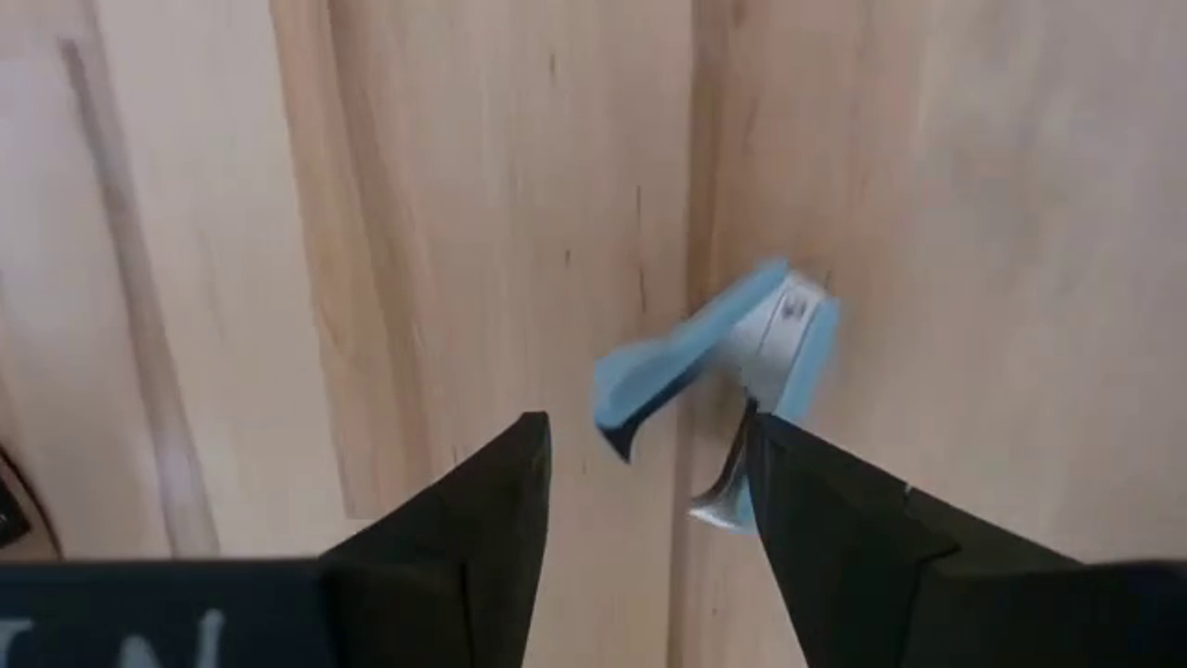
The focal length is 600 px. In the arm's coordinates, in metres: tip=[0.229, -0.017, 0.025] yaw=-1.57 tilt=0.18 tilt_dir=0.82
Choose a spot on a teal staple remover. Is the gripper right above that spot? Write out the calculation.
Teal staple remover: pixel (761, 331)
Going straight down, the gripper lands at: (659, 396)
Offset right in the image ≈ 0.022 m
Offset up in the image ≈ 0.015 m
Image right, in the arm's axes = (cos(yaw), sin(yaw)) = (cos(-1.57), sin(-1.57)) = (0.001, -1.000)
Image up, in the arm's axes = (-sin(yaw), cos(yaw)) = (1.000, 0.001)
Move = offset right × image right + offset up × image up = 0.022 × (0.001, -1.000) + 0.015 × (1.000, 0.001) = (0.015, -0.022) m
Goal = tip + move = (0.229, -0.017) + (0.015, -0.022) = (0.244, -0.039) m
Length of the move = √(0.015² + (-0.022)²) = 0.027 m
Lined up (within 0.02 m)? 0.027 ≥ 0.02, so no
